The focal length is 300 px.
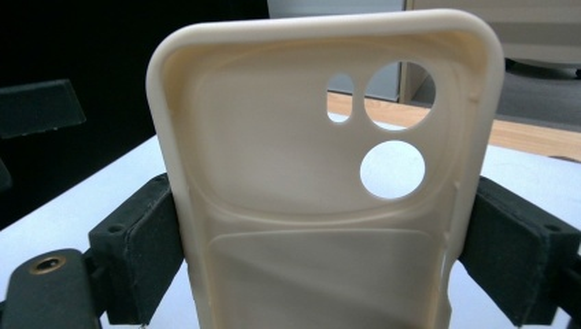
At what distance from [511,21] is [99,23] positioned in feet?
4.893

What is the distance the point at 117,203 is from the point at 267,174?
1.260ft

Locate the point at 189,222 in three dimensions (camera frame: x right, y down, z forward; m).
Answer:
(-0.026, 0.016, 0.078)

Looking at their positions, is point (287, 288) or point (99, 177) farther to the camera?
point (99, 177)

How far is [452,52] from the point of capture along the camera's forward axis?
0.063 m

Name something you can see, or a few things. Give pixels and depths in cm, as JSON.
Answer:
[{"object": "phone case", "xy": [308, 206], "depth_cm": 7.9}]

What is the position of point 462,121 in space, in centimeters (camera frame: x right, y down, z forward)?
(3.9, -1.0, 6.8)

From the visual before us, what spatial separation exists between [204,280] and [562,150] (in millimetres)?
450

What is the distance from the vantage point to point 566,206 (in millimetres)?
283

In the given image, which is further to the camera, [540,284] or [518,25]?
[518,25]

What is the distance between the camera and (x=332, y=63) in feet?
0.218

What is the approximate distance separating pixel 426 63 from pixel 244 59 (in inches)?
1.60

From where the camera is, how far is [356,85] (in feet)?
0.224

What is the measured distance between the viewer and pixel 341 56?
0.066 m

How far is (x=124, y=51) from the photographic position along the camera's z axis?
3.649 feet

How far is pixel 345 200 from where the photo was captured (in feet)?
0.257

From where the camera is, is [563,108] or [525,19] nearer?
[525,19]

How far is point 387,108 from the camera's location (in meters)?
0.501
